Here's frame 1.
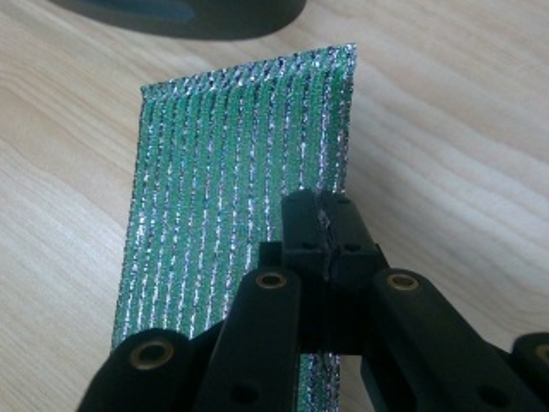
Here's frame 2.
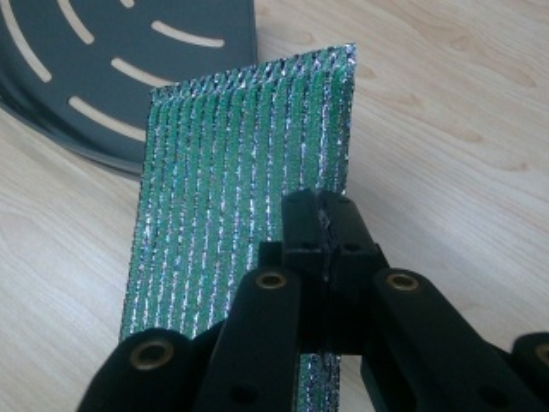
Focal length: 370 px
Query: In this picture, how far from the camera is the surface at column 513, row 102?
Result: 25.3 cm
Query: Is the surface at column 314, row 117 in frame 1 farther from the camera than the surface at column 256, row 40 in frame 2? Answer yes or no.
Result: no
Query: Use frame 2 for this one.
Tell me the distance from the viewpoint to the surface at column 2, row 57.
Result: 26.4 cm
